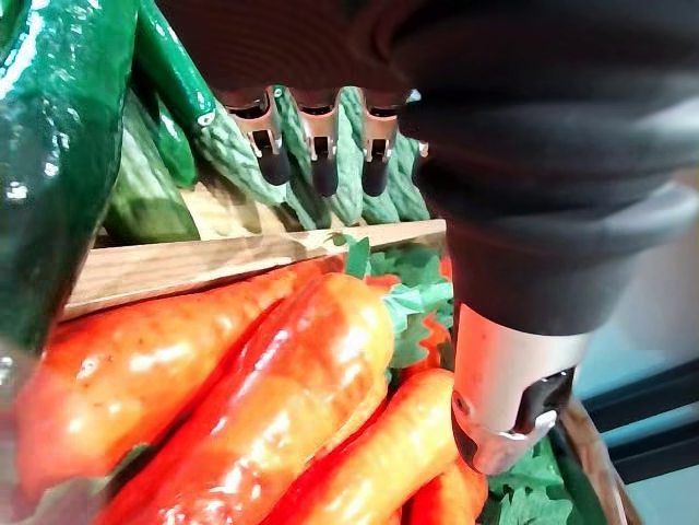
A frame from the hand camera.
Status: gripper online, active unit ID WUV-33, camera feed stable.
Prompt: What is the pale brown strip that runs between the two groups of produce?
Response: It is a wooden divider or crate edge.

Prompt: Camera distance of the dark ribbed cover at pixel (590, 121), in meters? Digits only.
Response: 0.047

Prompt: Which is nearest the camera out of the spot at (94, 175) and the spot at (609, 311)?
Response: spot at (609, 311)

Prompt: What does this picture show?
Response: A black and silver robotic hand reaches over long orange-red vegetables that look like carrots, with green cucumber-like vegetables behind a wooden edge.

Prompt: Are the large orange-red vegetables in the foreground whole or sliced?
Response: They are whole.

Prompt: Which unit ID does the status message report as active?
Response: The active unit ID is WUV-33.

